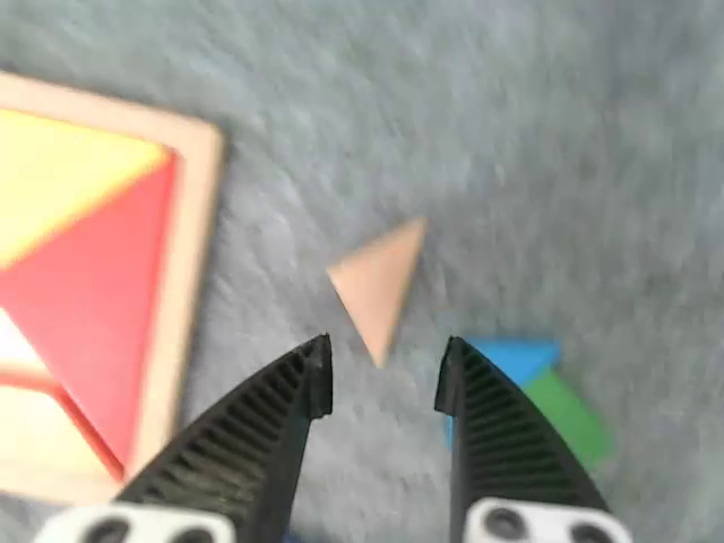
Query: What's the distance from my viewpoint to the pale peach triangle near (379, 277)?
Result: 16.4 cm
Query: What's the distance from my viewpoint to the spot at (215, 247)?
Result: 16.3 cm
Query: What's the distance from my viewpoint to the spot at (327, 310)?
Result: 16.6 cm
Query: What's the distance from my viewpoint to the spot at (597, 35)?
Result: 16.1 cm
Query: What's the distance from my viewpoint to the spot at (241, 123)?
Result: 15.9 cm
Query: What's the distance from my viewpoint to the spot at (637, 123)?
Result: 16.3 cm
